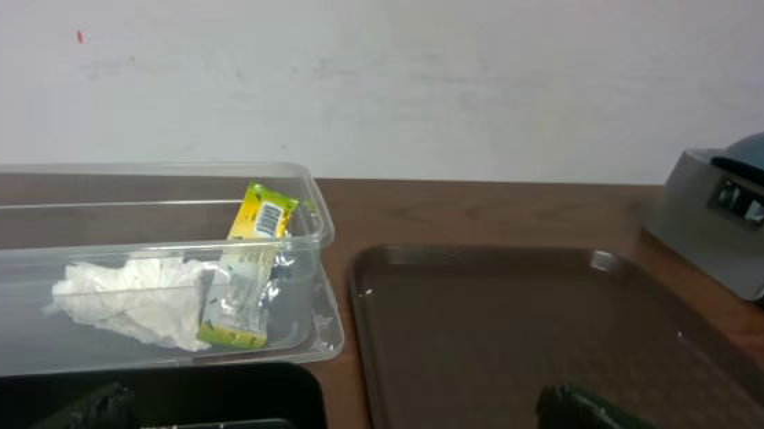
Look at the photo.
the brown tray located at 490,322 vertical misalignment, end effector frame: 15.0 centimetres down.
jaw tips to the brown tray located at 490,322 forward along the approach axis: 24.0 centimetres.
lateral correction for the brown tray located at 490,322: Right.
